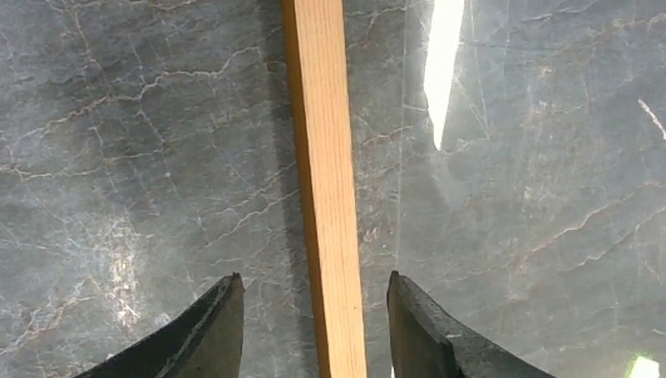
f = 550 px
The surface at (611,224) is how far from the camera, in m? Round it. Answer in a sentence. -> It's about 0.26 m away.
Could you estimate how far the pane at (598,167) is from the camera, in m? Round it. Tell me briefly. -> Maybe 0.24 m.
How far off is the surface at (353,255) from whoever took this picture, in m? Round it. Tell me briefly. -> 0.20 m, roughly.
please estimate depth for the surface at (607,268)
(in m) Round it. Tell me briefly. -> Maybe 0.26 m.
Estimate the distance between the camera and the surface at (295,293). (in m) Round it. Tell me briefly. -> Roughly 0.22 m.
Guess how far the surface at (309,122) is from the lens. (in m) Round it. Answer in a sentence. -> I'd say 0.18 m.
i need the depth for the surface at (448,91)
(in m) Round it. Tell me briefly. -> Close to 0.21 m.
